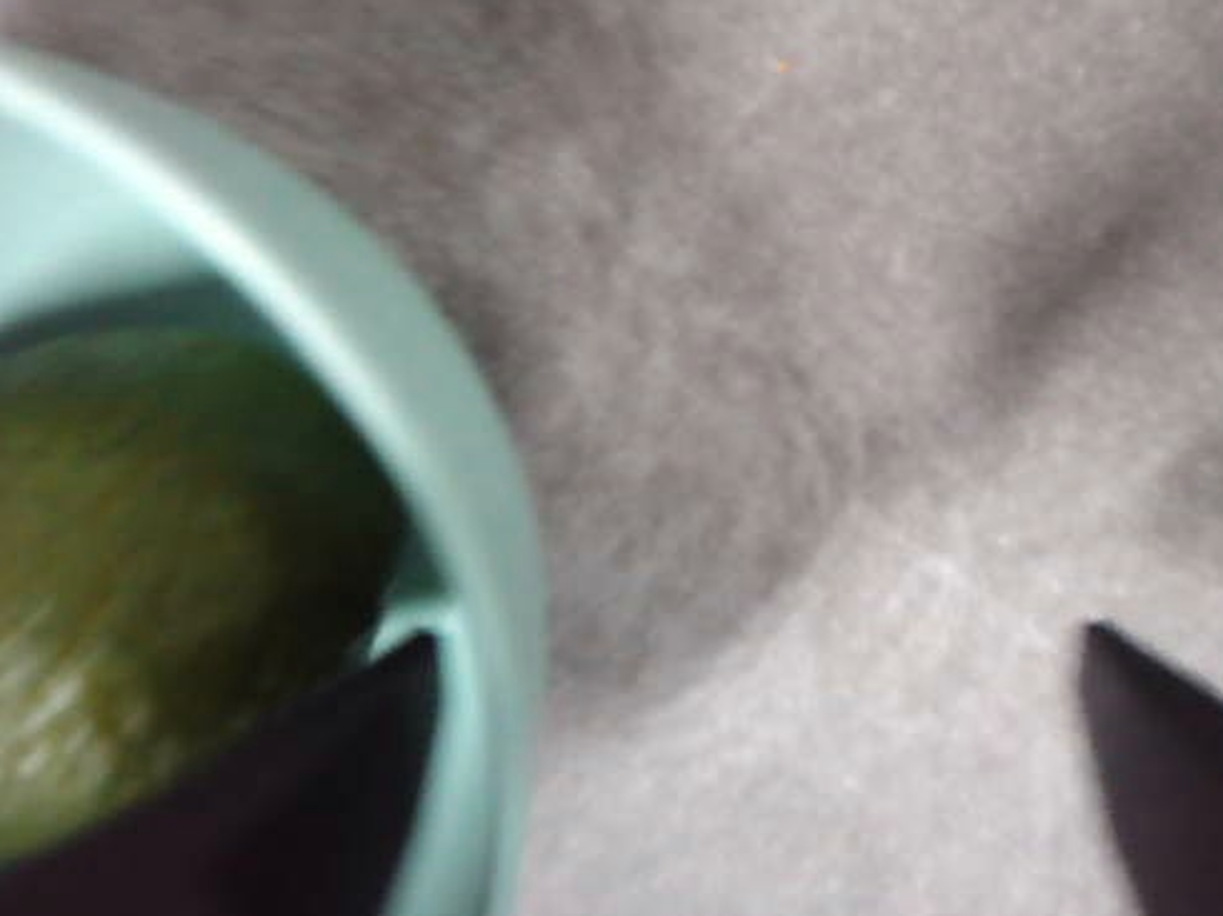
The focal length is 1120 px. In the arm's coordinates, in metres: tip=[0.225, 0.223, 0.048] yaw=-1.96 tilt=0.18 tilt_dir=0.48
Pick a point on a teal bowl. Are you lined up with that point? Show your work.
Teal bowl: pixel (101, 206)
Going straight down, the gripper lands at: (791, 566)
Gap right in the image ≈ -0.075 m
Gap up in the image ≈ 0.046 m
Image right, in the arm's axes = (cos(yaw), sin(yaw)) = (cos(-1.96), sin(-1.96)) = (-0.379, -0.925)
Image up, in the arm's axes = (-sin(yaw), cos(yaw)) = (0.925, -0.379)
Move = gap right × image right + gap up × image up = -0.075 × (-0.379, -0.925) + 0.046 × (0.925, -0.379) = (0.071, 0.052) m
Target = tip + move = (0.225, 0.223) + (0.071, 0.052) = (0.296, 0.275) m
Distance to move = √(0.071² + 0.052²) = 0.088 m
Lined up (within 0.02 m)? 0.088 ≥ 0.02, so no
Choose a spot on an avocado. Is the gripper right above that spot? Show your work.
Avocado: pixel (173, 531)
Going straight down, the gripper lands at: (791, 566)
Gap right in the image ≈ -0.053 m
Gap up in the image ≈ 0.019 m
Image right, in the arm's axes = (cos(yaw), sin(yaw)) = (cos(-1.96), sin(-1.96)) = (-0.379, -0.925)
Image up, in the arm's axes = (-sin(yaw), cos(yaw)) = (0.925, -0.379)
Move = gap right × image right + gap up × image up = -0.053 × (-0.379, -0.925) + 0.019 × (0.925, -0.379) = (0.038, 0.042) m
Target = tip + move = (0.225, 0.223) + (0.038, 0.042) = (0.263, 0.265) m
Distance to move = √(0.038² + 0.042²) = 0.057 m
Lined up (within 0.02 m)? 0.057 ≥ 0.02, so no
